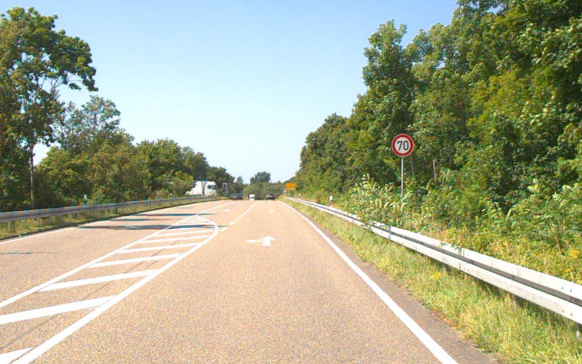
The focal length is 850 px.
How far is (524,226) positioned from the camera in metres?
18.8

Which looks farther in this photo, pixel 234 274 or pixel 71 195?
pixel 71 195

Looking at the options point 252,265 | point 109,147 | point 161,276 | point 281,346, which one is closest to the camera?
point 281,346

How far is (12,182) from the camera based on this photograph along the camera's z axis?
4288cm

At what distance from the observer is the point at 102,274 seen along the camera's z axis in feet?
51.7

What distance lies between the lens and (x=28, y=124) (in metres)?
43.9

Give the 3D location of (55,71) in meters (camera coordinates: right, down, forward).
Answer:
(-14.35, -6.41, 51.70)

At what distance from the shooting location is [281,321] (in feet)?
33.2

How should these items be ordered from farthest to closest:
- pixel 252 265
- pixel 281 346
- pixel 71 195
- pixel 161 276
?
pixel 71 195 > pixel 252 265 > pixel 161 276 > pixel 281 346

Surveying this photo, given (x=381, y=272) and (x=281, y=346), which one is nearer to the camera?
(x=281, y=346)

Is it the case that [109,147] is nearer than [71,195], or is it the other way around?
[71,195]

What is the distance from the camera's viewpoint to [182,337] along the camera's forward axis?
8883mm

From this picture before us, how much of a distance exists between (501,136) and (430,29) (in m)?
28.1

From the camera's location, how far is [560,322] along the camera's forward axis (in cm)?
800

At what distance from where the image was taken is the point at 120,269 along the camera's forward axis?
55.1 feet

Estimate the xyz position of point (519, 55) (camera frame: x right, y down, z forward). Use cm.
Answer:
(645, -341, 2408)

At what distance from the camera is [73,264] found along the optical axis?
58.0 feet

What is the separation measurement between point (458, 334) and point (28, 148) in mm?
37638

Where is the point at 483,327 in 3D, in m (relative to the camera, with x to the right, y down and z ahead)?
(1.99, 1.43, 8.77)

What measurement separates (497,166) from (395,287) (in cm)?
1065

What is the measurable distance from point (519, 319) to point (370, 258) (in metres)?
10.4

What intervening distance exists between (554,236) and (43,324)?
909cm

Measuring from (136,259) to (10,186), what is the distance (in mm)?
26706
